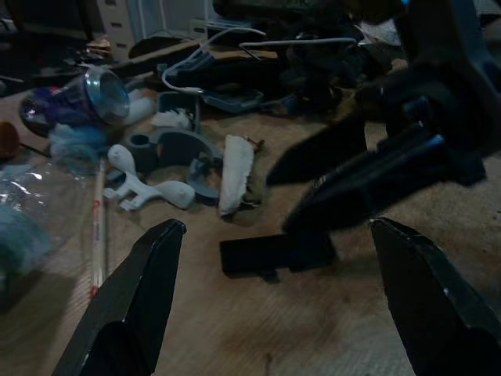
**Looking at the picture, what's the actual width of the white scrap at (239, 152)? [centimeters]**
2.2

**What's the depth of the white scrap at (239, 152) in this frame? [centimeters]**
29.8

